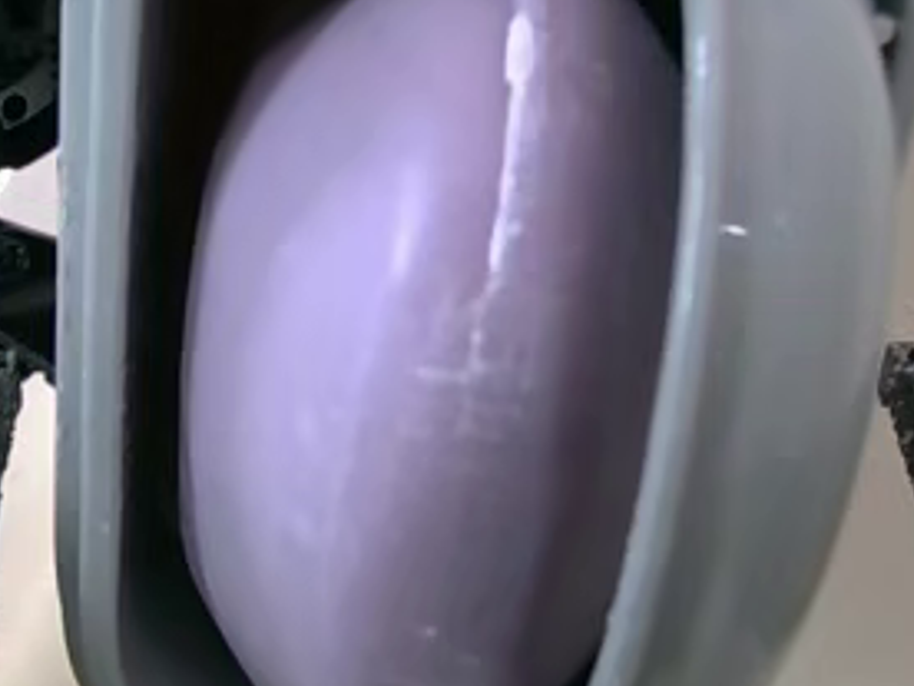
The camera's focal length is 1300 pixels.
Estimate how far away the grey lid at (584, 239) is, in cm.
6.7
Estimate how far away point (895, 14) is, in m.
0.07
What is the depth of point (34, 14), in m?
0.15
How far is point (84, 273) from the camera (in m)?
0.07
